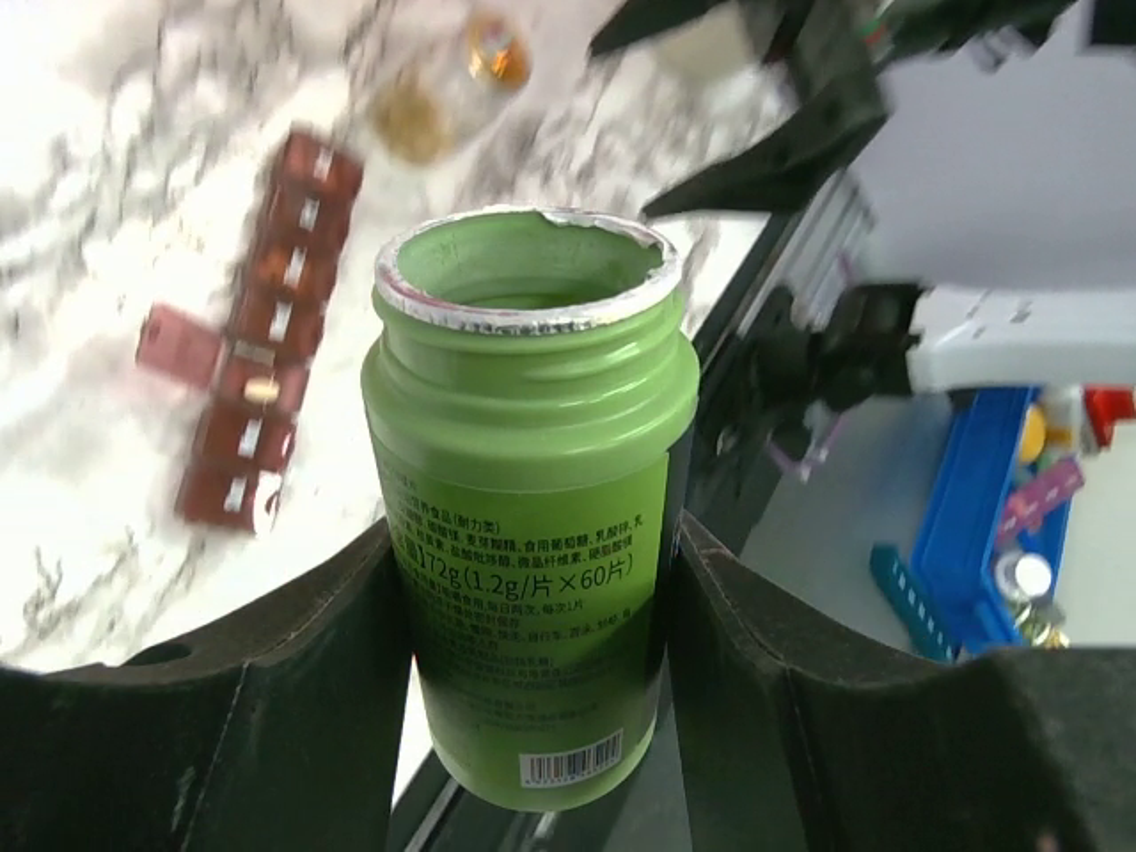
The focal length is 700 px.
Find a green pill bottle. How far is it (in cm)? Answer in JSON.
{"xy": [529, 371], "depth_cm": 8.2}
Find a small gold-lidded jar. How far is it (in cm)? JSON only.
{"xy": [483, 54], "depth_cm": 33.1}
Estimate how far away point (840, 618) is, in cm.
69.7
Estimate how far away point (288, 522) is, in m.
0.347
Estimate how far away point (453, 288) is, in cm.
10.8
